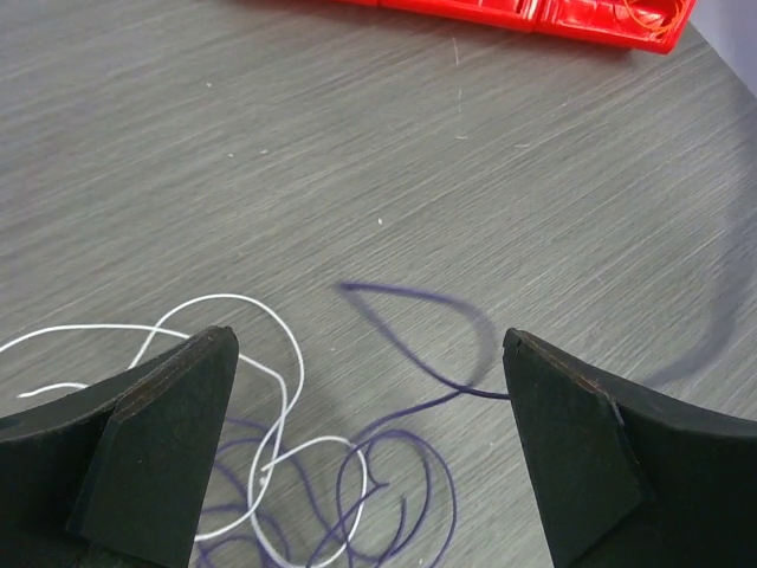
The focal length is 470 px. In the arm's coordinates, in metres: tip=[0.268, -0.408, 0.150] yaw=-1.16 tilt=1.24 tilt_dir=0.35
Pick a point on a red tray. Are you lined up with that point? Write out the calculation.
Red tray: at (589, 20)
Going straight down, the gripper lands at: (331, 396)
Gap right in the picture ≈ 0.183 m
Gap up in the picture ≈ 0.277 m
Picture right, in the arm's axes = (cos(yaw), sin(yaw)) = (cos(-1.16), sin(-1.16)) = (0.399, -0.917)
Picture up, in the arm's axes = (-sin(yaw), cos(yaw)) = (0.917, 0.399)
Move = gap right × picture right + gap up × picture up = 0.183 × (0.399, -0.917) + 0.277 × (0.917, 0.399) = (0.327, -0.057) m
Target = tip + move = (0.268, -0.408) + (0.327, -0.057) = (0.595, -0.465) m
Distance to move = √(0.327² + (-0.057)²) = 0.332 m
Lined up (within 0.02 m)? 0.332 ≥ 0.02, so no
